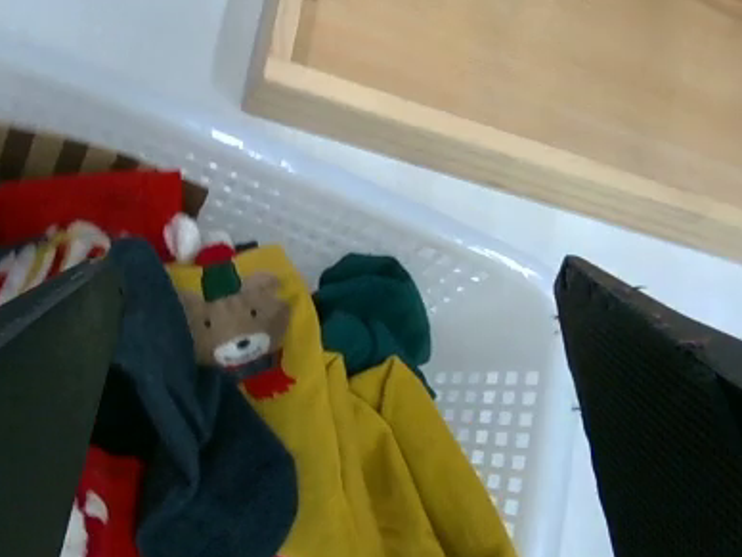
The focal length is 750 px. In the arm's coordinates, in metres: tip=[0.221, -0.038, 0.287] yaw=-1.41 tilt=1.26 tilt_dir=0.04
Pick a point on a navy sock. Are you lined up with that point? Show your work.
Navy sock: pixel (192, 477)
Where the gripper would land if it went straight down: (183, 373)
Offset right in the picture ≈ 0.006 m
Offset up in the picture ≈ -0.039 m
Picture right, in the arm's axes = (cos(yaw), sin(yaw)) = (cos(-1.41), sin(-1.41)) = (0.160, -0.987)
Picture up, in the arm's axes = (-sin(yaw), cos(yaw)) = (0.987, 0.160)
Move = offset right × picture right + offset up × picture up = 0.006 × (0.160, -0.987) + (-0.039) × (0.987, 0.160) = (-0.038, -0.012) m
Goal = tip + move = (0.221, -0.038) + (-0.038, -0.012) = (0.183, -0.050) m
Distance to move = √((-0.038)² + (-0.012)²) = 0.040 m
Lined up (within 0.02 m)? 0.040 ≥ 0.02, so no
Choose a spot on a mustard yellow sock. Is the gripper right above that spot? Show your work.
Mustard yellow sock: pixel (354, 489)
Where the gripper would land if it went straight down: (183, 373)
Offset right in the picture ≈ 0.075 m
Offset up in the picture ≈ -0.044 m
Picture right, in the arm's axes = (cos(yaw), sin(yaw)) = (cos(-1.41), sin(-1.41)) = (0.160, -0.987)
Picture up, in the arm's axes = (-sin(yaw), cos(yaw)) = (0.987, 0.160)
Move = offset right × picture right + offset up × picture up = 0.075 × (0.160, -0.987) + (-0.044) × (0.987, 0.160) = (-0.031, -0.081) m
Goal = tip + move = (0.221, -0.038) + (-0.031, -0.081) = (0.190, -0.119) m
Distance to move = √((-0.031)² + (-0.081)²) = 0.087 m
Lined up (within 0.02 m)? 0.087 ≥ 0.02, so no
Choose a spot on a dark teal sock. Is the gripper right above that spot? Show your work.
Dark teal sock: pixel (373, 305)
Where the gripper would land if it went straight down: (183, 373)
Offset right in the picture ≈ 0.099 m
Offset up in the picture ≈ 0.042 m
Picture right, in the arm's axes = (cos(yaw), sin(yaw)) = (cos(-1.41), sin(-1.41)) = (0.160, -0.987)
Picture up, in the arm's axes = (-sin(yaw), cos(yaw)) = (0.987, 0.160)
Move = offset right × picture right + offset up × picture up = 0.099 × (0.160, -0.987) + 0.042 × (0.987, 0.160) = (0.057, -0.091) m
Goal = tip + move = (0.221, -0.038) + (0.057, -0.091) = (0.278, -0.129) m
Distance to move = √(0.057² + (-0.091)²) = 0.107 m
Lined up (within 0.02 m)? 0.107 ≥ 0.02, so no
